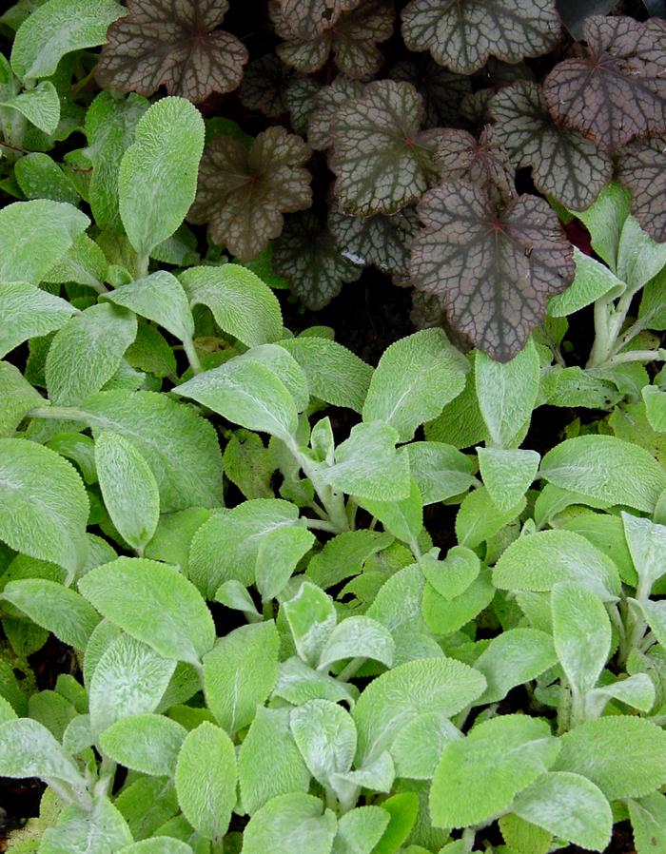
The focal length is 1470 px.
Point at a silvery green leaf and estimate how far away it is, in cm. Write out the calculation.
Pixel: (160, 171)
Endpoints: (141, 255), (179, 99)
Size in the image = sqrt((179 - 141)^2 + (255 - 99)^2) = 161 px
Real size ≈ 8.0 cm
Distance from the camera = focal length * real size / size in the image = 1470 * 8.0 / 161 = 73.0 cm
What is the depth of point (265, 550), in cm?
64.8
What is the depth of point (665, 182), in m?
0.72
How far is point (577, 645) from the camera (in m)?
0.61
